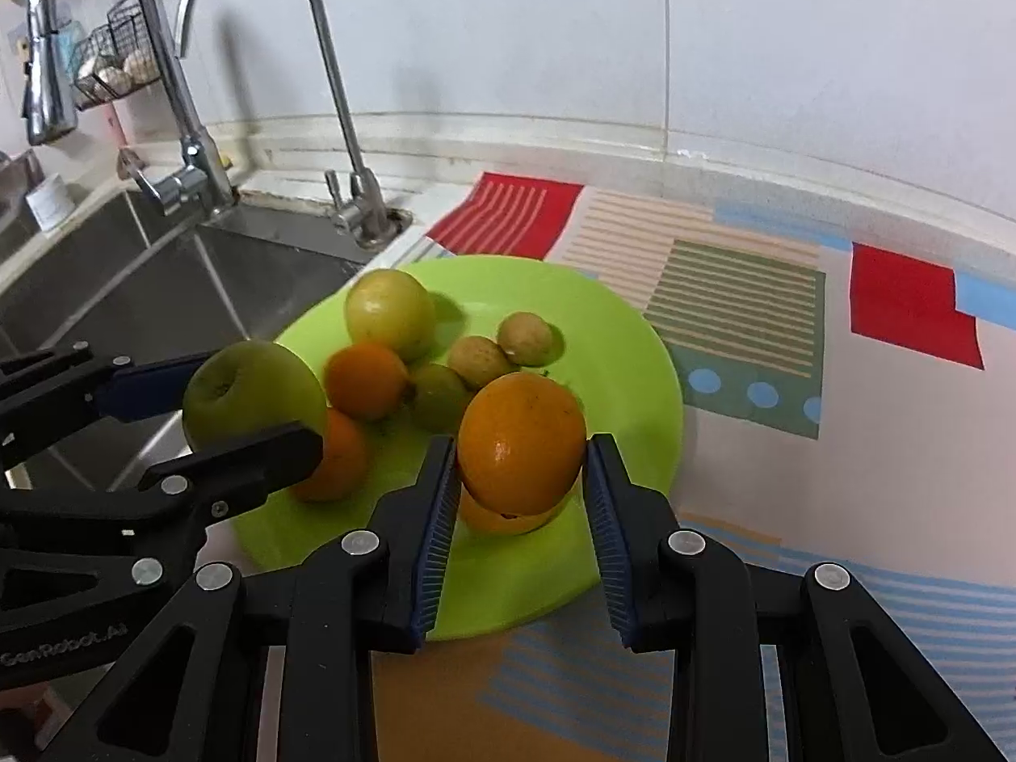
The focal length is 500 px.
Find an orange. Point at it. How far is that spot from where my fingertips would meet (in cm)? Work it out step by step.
Where the fingertips would meet: at (524, 451), depth ≈ 12.9 cm
Orange: at (522, 442), depth ≈ 10.4 cm
Ahead = object depth − fingertip depth = 10.4 − 12.9 = -2.5 cm
Right of the fingertips ≈ -0.1 cm
Down from the fingertips ≈ -0.9 cm
Total distance = √(ahead² + right² + down²) = √((-2.5)² + (-0.1)² + (-0.9)²) = 2.7 cm
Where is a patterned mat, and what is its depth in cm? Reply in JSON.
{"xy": [876, 365], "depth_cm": 23.2}
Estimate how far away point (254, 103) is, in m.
0.522
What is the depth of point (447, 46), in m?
0.372
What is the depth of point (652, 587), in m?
0.069
